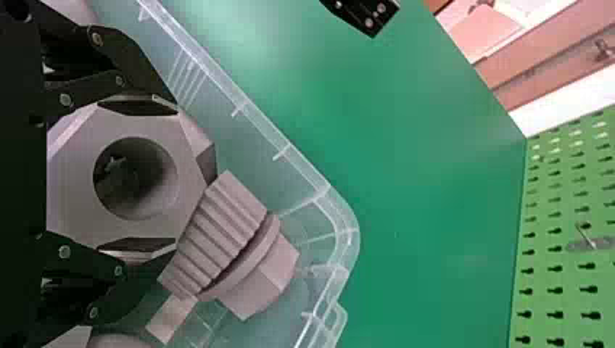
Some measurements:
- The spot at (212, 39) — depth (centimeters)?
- 43.7 cm
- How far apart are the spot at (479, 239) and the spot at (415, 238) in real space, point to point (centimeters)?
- 19.9 cm
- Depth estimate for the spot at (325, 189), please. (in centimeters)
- 26.2 cm
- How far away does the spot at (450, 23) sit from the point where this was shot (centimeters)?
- 250.5 cm
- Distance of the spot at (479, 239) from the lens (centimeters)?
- 63.0 cm
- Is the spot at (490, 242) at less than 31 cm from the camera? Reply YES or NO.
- NO
